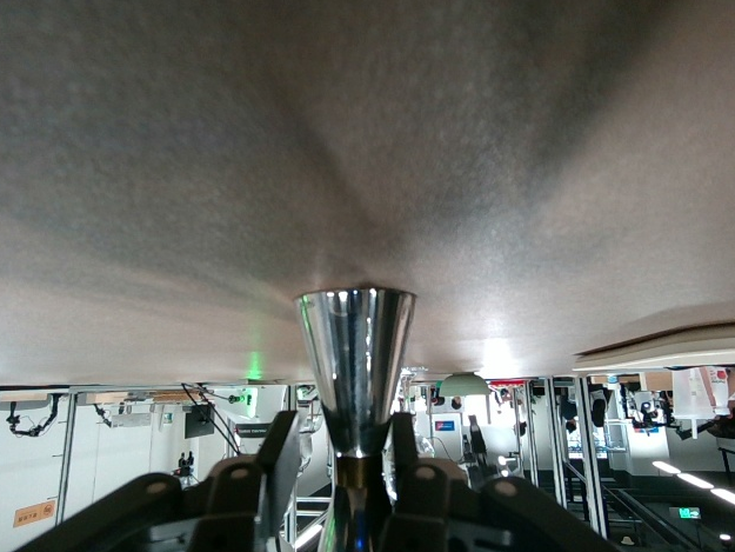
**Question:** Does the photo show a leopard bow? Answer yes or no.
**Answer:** No.

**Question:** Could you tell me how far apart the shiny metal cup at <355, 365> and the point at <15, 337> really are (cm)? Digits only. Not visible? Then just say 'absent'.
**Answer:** 18.7

